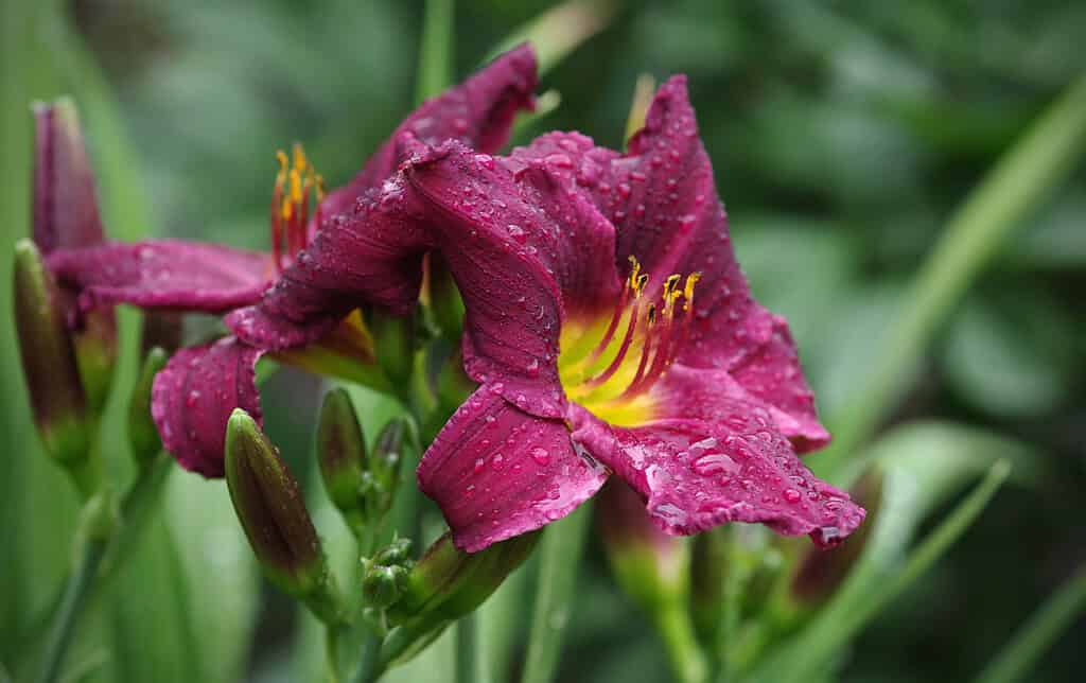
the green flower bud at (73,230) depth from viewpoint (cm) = 44.0
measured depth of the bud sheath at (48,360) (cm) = 42.9
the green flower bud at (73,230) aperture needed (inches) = 0.7
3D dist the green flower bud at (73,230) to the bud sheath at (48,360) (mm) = 33
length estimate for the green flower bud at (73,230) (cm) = 7.5
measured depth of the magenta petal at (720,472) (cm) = 36.3
